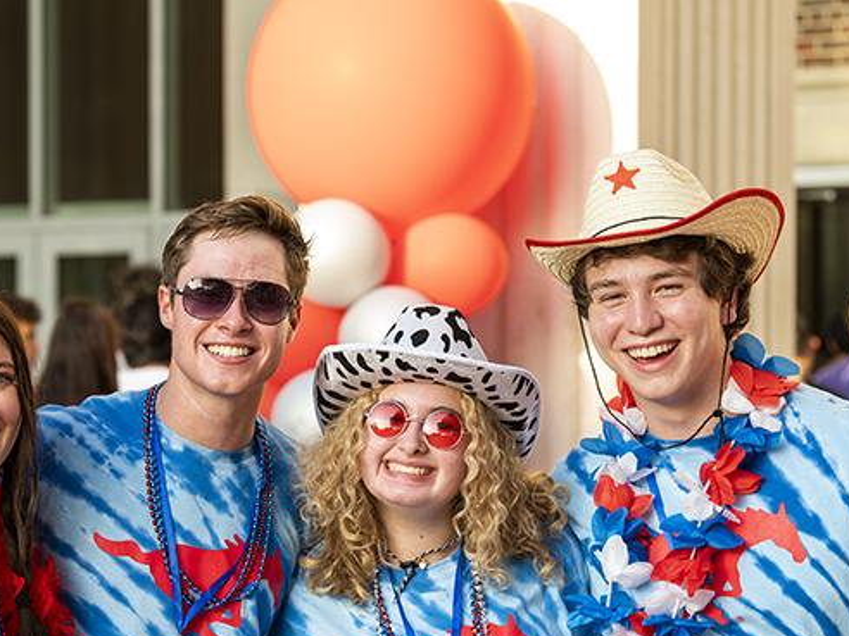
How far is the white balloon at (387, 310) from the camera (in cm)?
366.2
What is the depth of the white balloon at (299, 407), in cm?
363.1
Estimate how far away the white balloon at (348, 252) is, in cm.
364.6
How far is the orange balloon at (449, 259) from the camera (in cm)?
375.0
